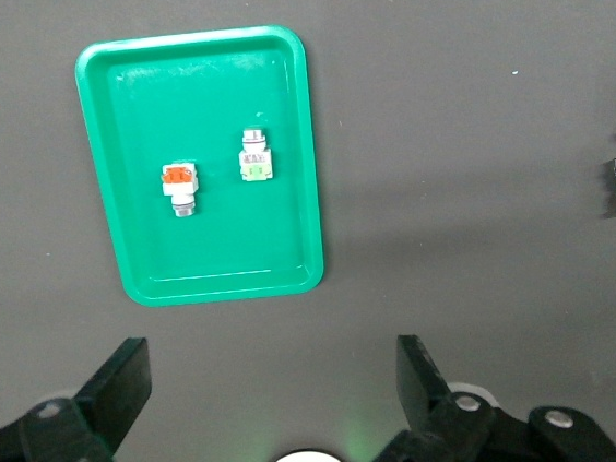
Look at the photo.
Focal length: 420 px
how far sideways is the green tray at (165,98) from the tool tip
Left: 6.1 inches
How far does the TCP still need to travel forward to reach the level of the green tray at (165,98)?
Approximately 14.3 inches
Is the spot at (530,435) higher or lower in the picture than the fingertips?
Lower
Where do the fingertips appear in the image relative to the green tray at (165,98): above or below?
Below
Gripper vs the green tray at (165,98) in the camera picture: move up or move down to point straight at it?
Up
